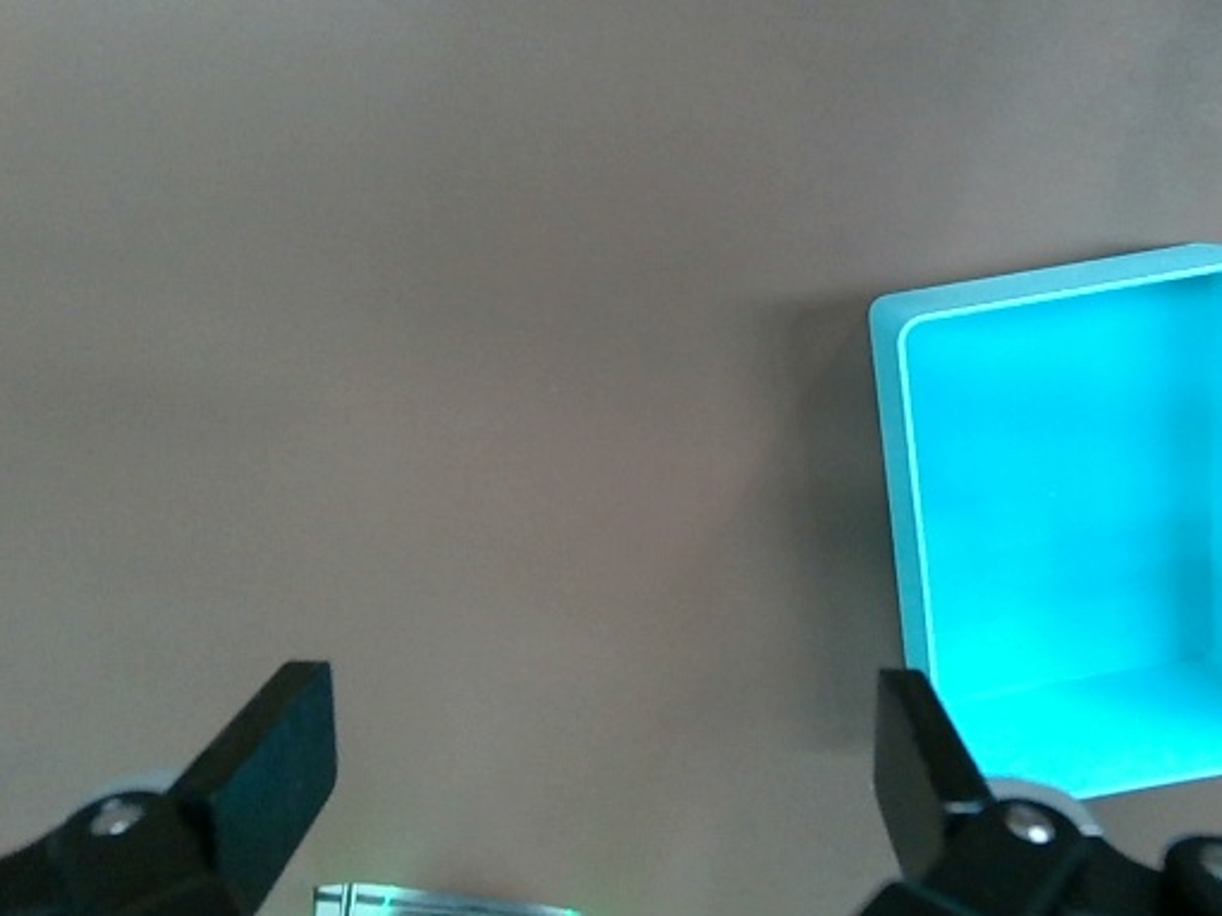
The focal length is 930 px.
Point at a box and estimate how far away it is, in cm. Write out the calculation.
Pixel: (1113, 503)
Edge pixels: (1101, 259), (1155, 784)
Apparent size = √((1155 - 1101)² + (784 - 259)²) = 528 px
Physical size ≈ 32.7 cm
Depth = focal length · physical size / apparent size = 930 · 32.7 / 528 = 57.6 cm
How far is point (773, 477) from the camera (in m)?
0.610
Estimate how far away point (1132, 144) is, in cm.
56.8
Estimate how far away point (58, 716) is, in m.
0.626
